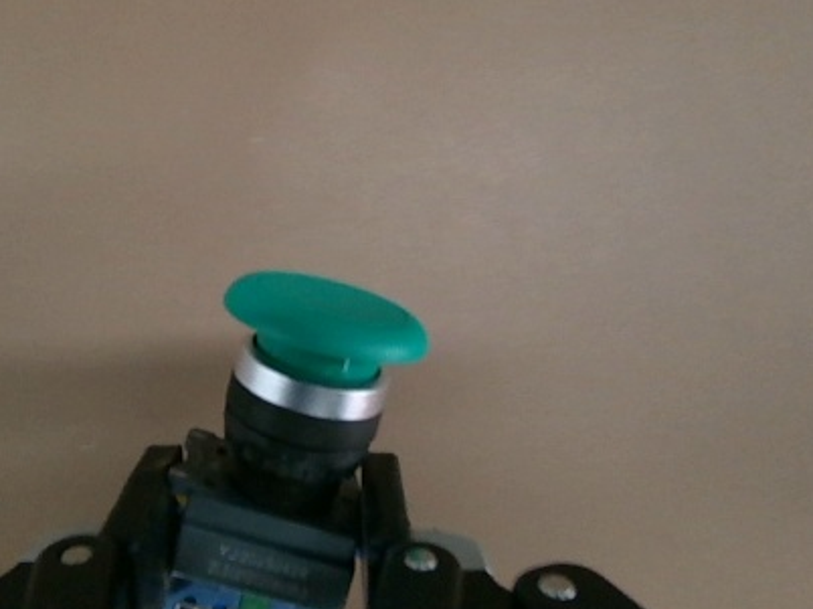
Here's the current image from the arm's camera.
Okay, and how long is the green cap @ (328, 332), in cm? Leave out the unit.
3.8

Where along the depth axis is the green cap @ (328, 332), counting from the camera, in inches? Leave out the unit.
5.6

